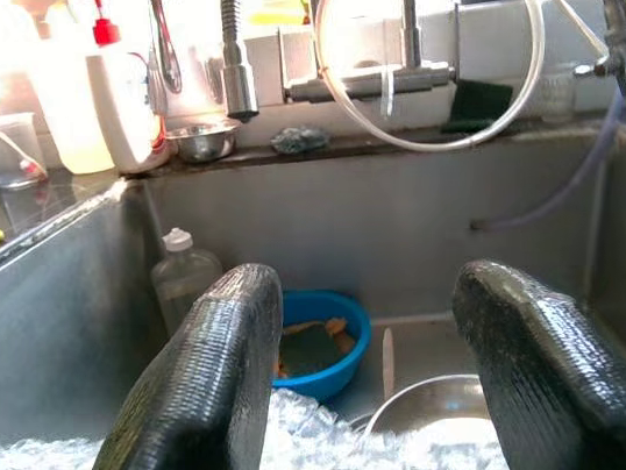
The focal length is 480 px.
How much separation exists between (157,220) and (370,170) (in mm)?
261

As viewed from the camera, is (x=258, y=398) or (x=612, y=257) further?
(x=612, y=257)

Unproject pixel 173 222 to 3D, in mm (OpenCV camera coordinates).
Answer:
(-168, -15, 568)

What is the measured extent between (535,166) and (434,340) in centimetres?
22.7

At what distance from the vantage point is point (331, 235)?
555mm

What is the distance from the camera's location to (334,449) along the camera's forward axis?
136 mm

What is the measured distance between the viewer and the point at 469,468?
11.9cm

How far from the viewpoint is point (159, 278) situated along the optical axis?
522 mm

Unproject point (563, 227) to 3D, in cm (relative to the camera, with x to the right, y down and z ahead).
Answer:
(29.0, -0.9, 51.5)

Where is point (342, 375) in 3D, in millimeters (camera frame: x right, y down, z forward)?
(30, 141, 458)

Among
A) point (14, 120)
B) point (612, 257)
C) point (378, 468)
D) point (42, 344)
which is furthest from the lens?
point (14, 120)

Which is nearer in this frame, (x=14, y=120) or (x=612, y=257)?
(x=612, y=257)

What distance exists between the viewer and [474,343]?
0.305 feet

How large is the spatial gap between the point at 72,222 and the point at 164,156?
15.8cm

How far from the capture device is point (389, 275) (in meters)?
0.564

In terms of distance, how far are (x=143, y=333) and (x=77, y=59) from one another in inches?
12.23

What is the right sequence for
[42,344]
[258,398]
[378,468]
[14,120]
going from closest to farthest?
[258,398], [378,468], [42,344], [14,120]

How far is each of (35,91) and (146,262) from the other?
24.0 centimetres

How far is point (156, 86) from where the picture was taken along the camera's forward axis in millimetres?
553

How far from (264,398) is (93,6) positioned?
1.851 feet

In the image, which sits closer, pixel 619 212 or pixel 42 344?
pixel 42 344

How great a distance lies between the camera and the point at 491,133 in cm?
48.1

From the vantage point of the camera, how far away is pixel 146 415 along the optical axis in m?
0.057
